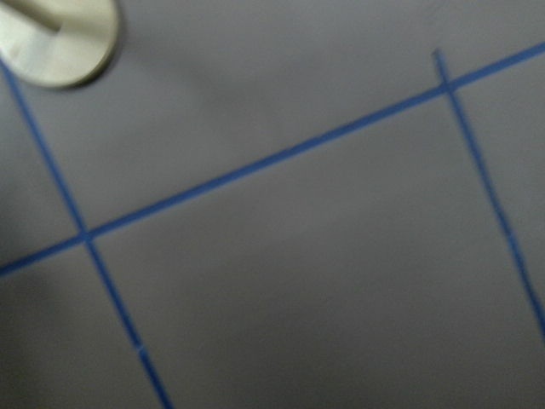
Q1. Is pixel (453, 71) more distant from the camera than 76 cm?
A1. No.

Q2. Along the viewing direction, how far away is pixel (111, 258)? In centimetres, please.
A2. 41 cm from the camera.

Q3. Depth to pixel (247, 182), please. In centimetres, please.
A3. About 40 cm from the camera.

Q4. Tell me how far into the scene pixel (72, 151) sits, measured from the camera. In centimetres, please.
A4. Roughly 40 cm from the viewpoint.

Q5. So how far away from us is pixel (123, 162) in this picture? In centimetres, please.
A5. That's 40 cm.

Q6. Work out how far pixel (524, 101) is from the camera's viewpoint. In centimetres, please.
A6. That's 39 cm.

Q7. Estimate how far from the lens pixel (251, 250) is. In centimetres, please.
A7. The camera is 41 cm from pixel (251, 250).

